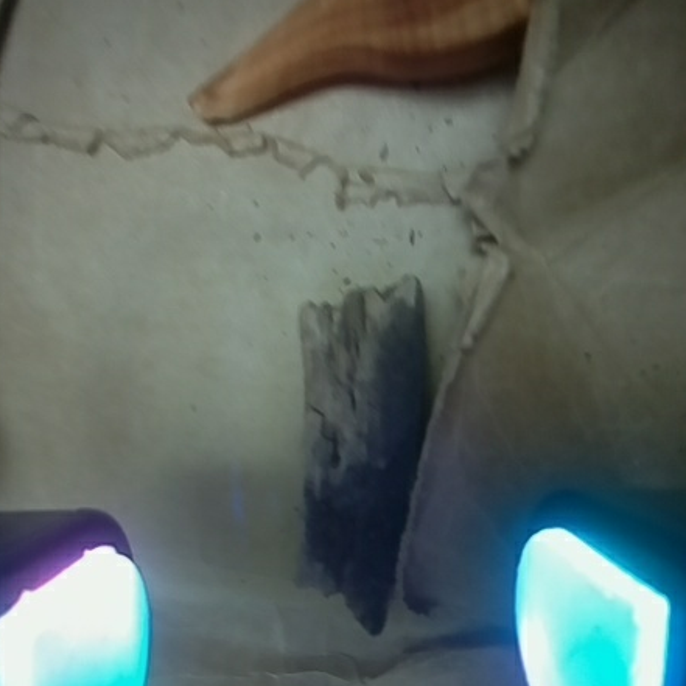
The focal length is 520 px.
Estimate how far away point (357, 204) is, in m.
0.099
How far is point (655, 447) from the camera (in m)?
0.095
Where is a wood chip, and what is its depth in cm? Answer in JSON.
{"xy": [364, 448], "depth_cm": 10.0}
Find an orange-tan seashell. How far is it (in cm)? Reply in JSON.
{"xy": [358, 44], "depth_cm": 8.3}
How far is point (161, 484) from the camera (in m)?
0.115
